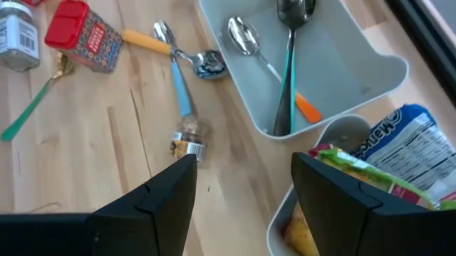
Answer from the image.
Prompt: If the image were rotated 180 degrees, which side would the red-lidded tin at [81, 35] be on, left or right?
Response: right

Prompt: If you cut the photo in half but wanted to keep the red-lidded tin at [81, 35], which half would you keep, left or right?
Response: left

